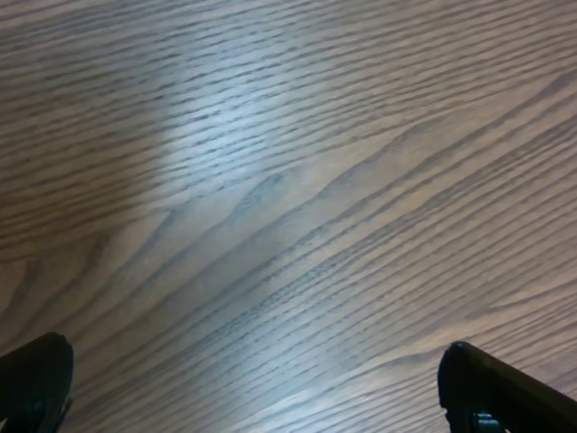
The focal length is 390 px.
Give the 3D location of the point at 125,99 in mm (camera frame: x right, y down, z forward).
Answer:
(-70, -51, 163)

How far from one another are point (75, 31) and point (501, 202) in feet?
0.77

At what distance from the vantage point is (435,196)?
0.721ft

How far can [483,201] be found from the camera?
23.0 cm

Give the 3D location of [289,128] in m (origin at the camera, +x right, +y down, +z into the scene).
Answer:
(0.000, -0.042, 0.187)

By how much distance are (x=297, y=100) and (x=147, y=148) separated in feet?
0.24

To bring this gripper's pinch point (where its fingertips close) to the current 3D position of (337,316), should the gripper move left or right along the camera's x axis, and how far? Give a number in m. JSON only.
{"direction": "right", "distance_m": 0.034}

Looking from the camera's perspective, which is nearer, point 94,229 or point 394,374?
point 94,229

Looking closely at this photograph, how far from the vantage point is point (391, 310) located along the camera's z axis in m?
0.22

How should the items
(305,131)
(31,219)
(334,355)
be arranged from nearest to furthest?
(31,219)
(305,131)
(334,355)

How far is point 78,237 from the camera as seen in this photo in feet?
0.55

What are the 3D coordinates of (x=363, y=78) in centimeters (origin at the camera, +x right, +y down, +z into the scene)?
(3.6, -6.8, 19.5)

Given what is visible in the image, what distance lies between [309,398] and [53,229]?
0.521 feet

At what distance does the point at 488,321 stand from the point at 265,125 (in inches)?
7.20

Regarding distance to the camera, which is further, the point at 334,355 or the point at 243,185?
the point at 334,355

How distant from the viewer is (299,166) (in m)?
0.19

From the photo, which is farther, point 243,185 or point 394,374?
point 394,374

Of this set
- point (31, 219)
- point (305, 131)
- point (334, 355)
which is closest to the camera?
point (31, 219)

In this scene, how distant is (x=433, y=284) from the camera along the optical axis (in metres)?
0.23

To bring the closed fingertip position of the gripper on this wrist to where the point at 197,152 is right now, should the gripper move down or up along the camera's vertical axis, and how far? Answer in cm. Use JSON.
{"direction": "up", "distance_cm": 6.3}

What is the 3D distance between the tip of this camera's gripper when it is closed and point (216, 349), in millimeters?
110

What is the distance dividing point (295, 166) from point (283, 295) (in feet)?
0.22

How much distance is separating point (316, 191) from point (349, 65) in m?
0.06

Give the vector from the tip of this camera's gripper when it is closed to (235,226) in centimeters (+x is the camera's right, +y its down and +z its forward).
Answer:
(-1.8, -2.9, 9.3)

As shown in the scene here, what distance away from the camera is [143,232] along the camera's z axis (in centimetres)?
17.4

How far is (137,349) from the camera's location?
7.19 inches

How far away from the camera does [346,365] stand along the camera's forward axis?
22.1 centimetres
